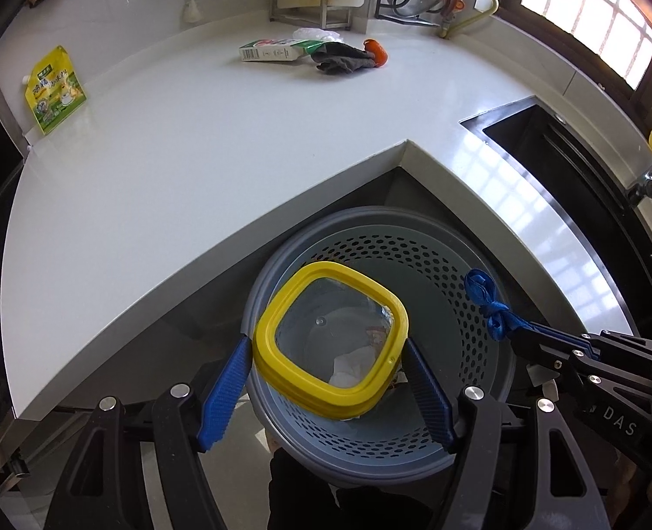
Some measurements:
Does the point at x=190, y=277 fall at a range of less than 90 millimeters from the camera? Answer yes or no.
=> No.
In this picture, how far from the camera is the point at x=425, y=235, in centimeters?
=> 27.5 centimeters.
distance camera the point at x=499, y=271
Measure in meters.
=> 0.236 meters.
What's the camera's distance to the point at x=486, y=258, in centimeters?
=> 24.4 centimeters.
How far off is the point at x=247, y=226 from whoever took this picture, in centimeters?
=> 17.9 centimeters.
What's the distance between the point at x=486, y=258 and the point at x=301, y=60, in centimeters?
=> 36.7 centimeters.
